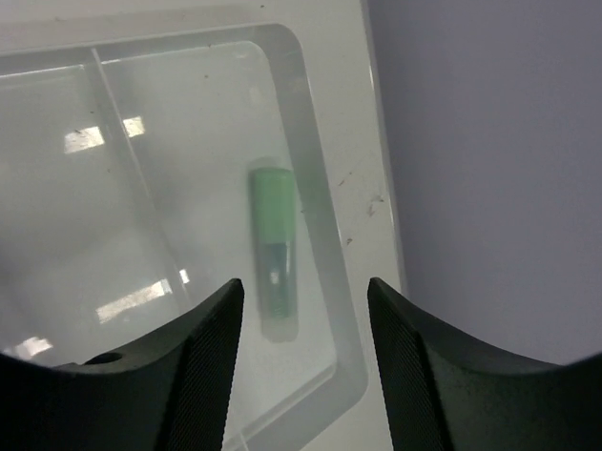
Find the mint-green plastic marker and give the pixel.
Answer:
(274,255)

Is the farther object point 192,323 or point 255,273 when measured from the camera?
point 255,273

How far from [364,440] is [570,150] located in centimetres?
30.5

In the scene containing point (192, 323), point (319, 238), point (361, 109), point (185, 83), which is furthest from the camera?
point (361, 109)

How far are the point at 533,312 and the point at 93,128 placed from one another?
0.329 m

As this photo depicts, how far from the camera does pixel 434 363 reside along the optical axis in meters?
0.073

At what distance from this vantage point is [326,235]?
0.255 meters

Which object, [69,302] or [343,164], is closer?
[69,302]

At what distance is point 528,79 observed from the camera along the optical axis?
0.235 m

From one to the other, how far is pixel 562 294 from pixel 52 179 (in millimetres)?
331

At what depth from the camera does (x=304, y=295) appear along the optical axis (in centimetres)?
27.4

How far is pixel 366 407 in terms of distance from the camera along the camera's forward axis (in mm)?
349

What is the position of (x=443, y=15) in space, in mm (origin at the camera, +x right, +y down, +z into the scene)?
(100, -147, 261)

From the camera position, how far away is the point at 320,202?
0.807ft

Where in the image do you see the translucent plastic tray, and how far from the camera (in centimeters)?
(316,188), 24.3 centimeters

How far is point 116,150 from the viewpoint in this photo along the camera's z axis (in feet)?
0.627

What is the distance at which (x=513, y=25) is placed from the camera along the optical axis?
229 mm

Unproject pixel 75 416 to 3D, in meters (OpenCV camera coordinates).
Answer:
(-0.029, 0.025, 0.048)

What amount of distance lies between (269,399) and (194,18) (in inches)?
9.93
